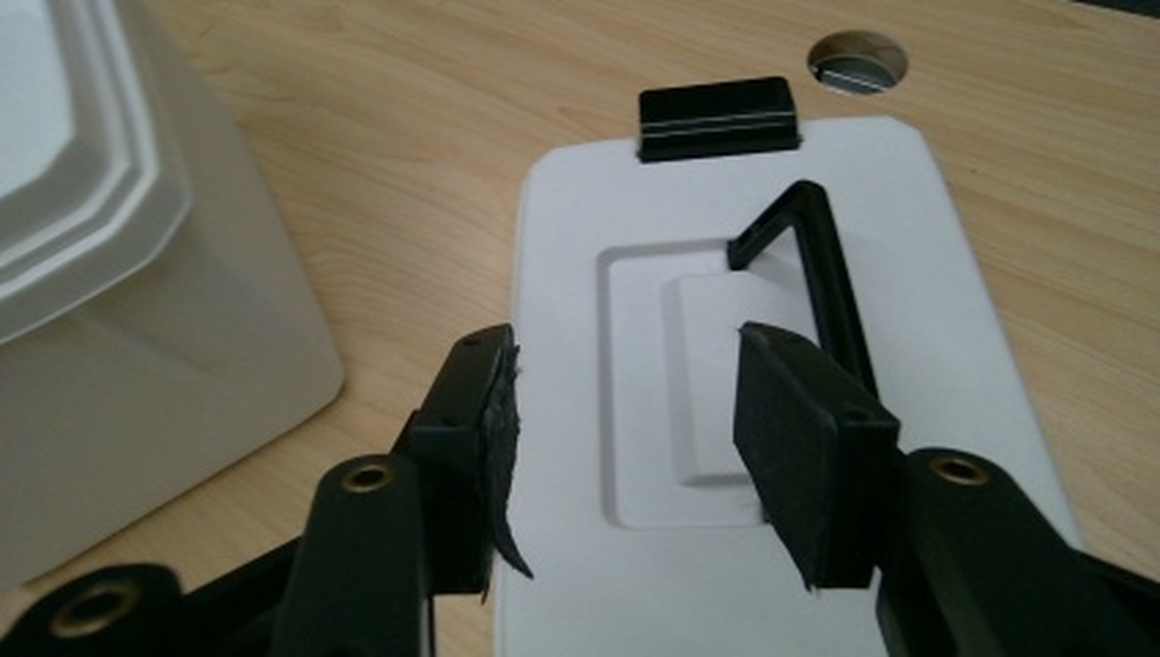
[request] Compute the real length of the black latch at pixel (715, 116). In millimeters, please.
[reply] 63 mm
